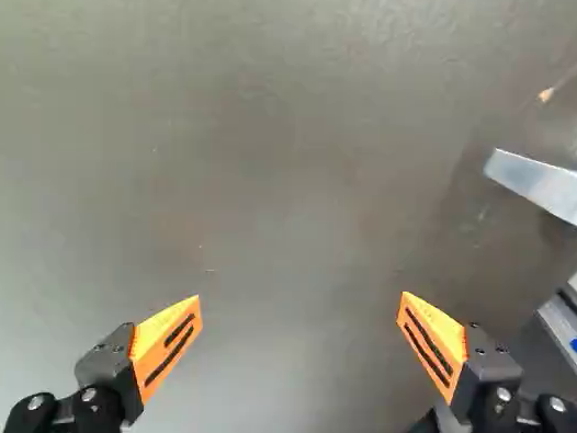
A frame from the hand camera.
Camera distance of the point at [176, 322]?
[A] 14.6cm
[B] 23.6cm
[A] 14.6cm
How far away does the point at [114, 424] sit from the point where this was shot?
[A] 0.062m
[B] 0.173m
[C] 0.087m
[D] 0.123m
[C] 0.087m
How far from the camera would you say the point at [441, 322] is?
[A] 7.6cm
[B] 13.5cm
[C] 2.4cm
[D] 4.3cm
[B] 13.5cm
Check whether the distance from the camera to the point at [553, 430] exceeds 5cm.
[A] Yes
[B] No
[A] Yes
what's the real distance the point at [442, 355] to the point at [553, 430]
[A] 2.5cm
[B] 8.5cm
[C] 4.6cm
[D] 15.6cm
[C] 4.6cm
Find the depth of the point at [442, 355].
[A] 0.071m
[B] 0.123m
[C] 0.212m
[B] 0.123m
